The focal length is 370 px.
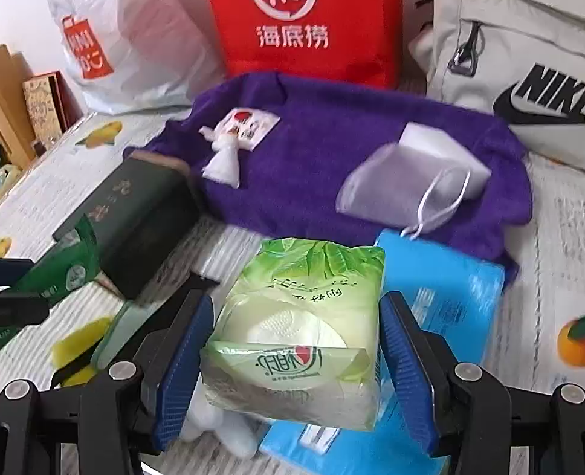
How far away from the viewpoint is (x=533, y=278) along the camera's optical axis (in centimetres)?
25.2

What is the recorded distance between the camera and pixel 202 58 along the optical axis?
1.538ft

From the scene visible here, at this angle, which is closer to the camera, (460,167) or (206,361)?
(206,361)

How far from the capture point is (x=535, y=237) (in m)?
0.277

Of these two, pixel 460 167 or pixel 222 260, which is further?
pixel 222 260

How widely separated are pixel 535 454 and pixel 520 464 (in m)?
0.168

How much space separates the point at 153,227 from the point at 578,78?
1.403ft

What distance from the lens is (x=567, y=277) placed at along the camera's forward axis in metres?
0.246

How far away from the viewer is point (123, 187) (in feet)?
0.975

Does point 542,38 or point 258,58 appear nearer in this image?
point 542,38

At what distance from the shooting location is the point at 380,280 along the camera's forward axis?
0.128m

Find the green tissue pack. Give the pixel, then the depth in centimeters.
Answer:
[300,331], 10.6 centimeters

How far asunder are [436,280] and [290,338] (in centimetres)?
13.2

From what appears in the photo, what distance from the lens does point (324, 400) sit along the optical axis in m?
0.093

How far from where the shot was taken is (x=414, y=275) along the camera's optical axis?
0.210 m

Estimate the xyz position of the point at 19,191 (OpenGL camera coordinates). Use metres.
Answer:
(-0.398, 0.057, -0.434)

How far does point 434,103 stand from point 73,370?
42.3 centimetres

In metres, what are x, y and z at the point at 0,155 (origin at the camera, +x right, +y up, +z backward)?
(-0.999, 0.251, -0.958)
